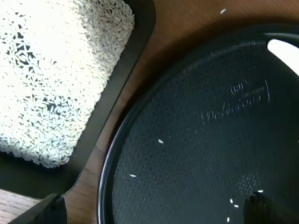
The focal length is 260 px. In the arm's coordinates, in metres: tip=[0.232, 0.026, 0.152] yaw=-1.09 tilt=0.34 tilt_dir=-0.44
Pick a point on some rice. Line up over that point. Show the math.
Rice: at (19, 66)
Where the gripper would land: (110, 111)
Offset right in the image ≈ -0.074 m
Offset up in the image ≈ 0.041 m
Image right, in the arm's axes = (cos(yaw), sin(yaw)) = (cos(-1.09), sin(-1.09)) = (0.462, -0.887)
Image up, in the arm's axes = (-sin(yaw), cos(yaw)) = (0.887, 0.462)
Move = offset right * image right + offset up * image up = -0.074 * (0.462, -0.887) + 0.041 * (0.887, 0.462) = (0.002, 0.085) m
New position = tip + move = (0.232, 0.026) + (0.002, 0.085) = (0.234, 0.111) m
Distance to move = sqrt(0.002^2 + 0.085^2) = 0.085 m
Already lined up (within 0.02 m)? 0.085 >= 0.02, so no
